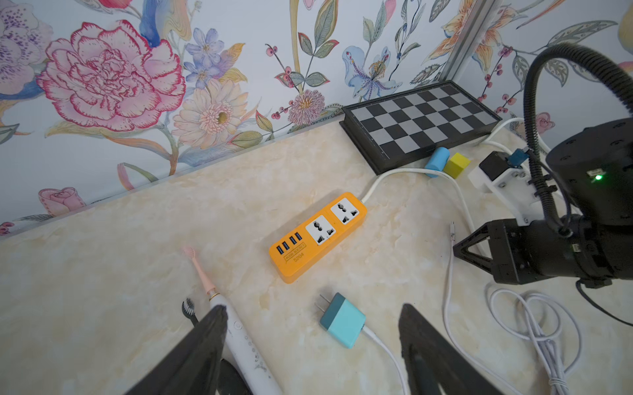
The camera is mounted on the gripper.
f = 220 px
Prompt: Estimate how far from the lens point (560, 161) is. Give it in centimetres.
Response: Approximately 19.1 centimetres

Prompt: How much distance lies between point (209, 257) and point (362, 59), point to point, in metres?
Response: Approximately 0.463 metres

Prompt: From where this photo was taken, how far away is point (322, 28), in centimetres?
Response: Approximately 38.4 centimetres

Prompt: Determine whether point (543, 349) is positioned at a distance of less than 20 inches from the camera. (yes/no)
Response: Yes

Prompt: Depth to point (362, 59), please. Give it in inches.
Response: Approximately 18.6 inches

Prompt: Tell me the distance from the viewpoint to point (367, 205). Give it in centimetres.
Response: Approximately 38.5 centimetres

